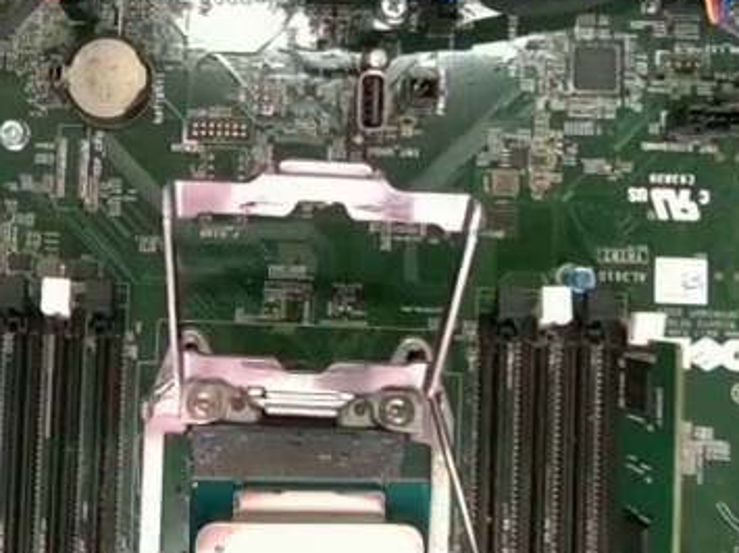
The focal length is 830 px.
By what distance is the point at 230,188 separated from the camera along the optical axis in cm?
15.5

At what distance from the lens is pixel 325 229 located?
20.7 centimetres

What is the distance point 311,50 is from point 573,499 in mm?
128

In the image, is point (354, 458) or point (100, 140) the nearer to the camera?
point (354, 458)

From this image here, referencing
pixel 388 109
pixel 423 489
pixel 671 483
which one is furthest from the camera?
pixel 388 109

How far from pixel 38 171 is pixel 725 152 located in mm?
173

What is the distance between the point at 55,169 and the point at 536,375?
12.9cm

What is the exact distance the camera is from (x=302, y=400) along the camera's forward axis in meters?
0.20

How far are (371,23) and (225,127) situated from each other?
0.149ft

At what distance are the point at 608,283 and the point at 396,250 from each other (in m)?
0.05

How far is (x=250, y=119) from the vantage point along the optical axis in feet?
0.67

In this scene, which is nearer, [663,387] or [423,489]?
[423,489]

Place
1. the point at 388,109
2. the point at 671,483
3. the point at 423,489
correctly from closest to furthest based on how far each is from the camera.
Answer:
the point at 423,489 < the point at 671,483 < the point at 388,109

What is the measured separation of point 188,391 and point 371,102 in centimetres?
8.2

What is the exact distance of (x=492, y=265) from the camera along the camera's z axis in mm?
212

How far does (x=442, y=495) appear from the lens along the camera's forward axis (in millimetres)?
203

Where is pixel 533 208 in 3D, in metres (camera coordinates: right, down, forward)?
(0.041, -0.017, 0.213)

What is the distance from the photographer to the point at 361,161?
208 millimetres

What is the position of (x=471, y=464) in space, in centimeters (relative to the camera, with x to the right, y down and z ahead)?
(2.4, 4.6, 20.9)

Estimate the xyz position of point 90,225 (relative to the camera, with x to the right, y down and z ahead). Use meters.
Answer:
(-0.070, -0.013, 0.200)

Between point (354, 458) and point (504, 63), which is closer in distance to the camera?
point (354, 458)

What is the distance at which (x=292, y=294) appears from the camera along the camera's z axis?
20.6cm

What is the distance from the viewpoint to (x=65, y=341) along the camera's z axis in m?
0.19
